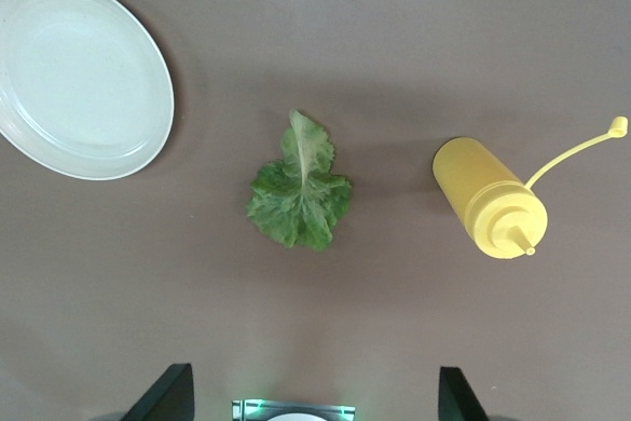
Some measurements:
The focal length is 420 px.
Name the object, the plate at (87, 105) or the yellow bottle, that is closer to the gripper's fingertips.
yellow bottle
What lateral direction in this image must the leaf travel to become aligned with the gripper?
right
Would carrying the yellow bottle to the leaf move it farther from the camera or closer to the camera?
farther
To get the leaf to the plate at (87, 105), which way does it have to go in the frame: down or up?
up
